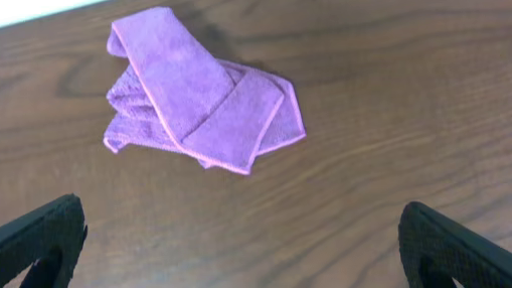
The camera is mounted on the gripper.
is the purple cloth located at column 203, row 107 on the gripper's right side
no
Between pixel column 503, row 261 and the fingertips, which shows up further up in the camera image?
In the camera image, the fingertips appear further up.
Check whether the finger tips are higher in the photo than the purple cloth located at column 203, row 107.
No.
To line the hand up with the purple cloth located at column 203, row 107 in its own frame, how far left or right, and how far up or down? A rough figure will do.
It's 0.03 m left and 0.05 m down.
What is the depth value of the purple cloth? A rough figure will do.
It's about 0.29 m away.
